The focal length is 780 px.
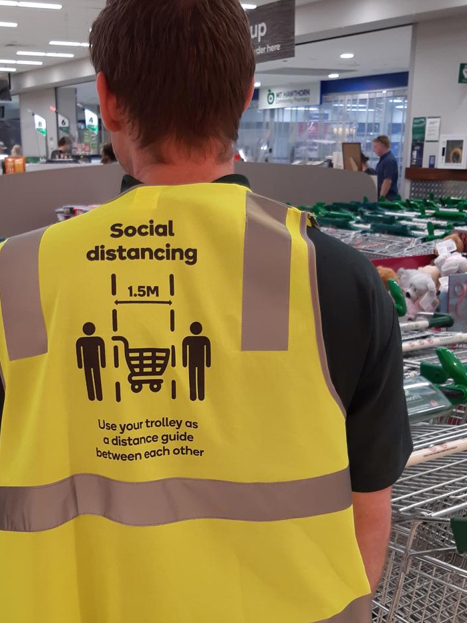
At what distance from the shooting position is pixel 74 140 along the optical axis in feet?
90.3

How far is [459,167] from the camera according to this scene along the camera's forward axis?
13.5m

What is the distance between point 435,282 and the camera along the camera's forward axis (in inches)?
156

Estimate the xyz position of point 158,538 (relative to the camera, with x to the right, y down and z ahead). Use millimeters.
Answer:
(-92, 280, 941)

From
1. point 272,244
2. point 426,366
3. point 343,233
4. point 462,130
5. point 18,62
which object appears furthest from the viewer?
point 18,62

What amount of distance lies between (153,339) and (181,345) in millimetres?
34

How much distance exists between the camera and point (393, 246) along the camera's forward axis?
213 inches

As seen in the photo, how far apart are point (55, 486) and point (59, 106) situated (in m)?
28.3

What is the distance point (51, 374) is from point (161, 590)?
301mm

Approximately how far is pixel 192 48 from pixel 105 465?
513mm

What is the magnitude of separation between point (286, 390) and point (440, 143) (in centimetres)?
1365

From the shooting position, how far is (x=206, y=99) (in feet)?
3.17

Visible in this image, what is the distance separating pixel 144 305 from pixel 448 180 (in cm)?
1359

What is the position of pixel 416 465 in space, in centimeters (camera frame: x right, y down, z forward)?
(48, 40, 205)

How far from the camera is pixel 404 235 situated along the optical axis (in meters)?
5.80

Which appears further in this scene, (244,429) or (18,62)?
(18,62)

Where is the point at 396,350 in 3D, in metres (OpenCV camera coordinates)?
(0.22, 0.05, 1.06)

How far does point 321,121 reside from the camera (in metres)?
28.4

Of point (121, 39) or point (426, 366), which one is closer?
point (121, 39)

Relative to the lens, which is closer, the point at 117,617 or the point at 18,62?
the point at 117,617

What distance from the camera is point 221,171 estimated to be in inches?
40.8

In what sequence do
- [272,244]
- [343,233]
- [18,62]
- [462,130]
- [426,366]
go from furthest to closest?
[18,62], [462,130], [343,233], [426,366], [272,244]

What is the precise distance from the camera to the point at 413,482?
1.93 meters
